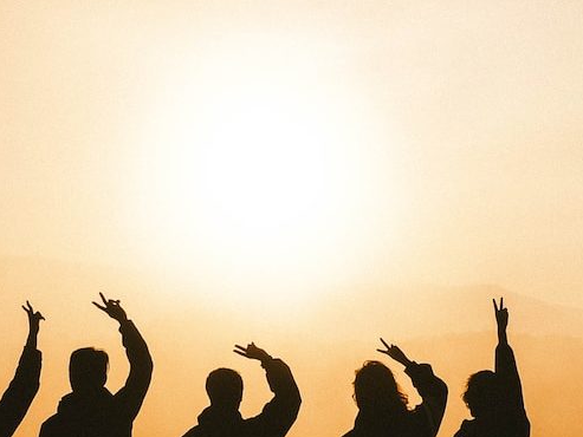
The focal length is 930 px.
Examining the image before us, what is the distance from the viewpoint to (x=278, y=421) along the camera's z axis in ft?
22.2

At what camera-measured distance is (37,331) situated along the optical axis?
678 cm

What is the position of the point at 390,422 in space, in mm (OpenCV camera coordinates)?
(731, 1500, 6870)

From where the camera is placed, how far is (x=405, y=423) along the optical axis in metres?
6.84

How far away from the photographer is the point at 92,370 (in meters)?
6.79

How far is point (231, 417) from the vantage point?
679 cm

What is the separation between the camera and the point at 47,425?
22.5 ft

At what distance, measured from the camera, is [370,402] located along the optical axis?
22.5 feet

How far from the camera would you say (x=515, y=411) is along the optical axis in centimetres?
707

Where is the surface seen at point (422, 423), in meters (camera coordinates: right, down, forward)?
(0.97, 1.51, 6.89)

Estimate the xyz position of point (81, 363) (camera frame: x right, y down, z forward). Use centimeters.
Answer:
(-153, 105, 673)

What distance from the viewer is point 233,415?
682 cm

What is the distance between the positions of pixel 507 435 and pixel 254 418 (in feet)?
6.31
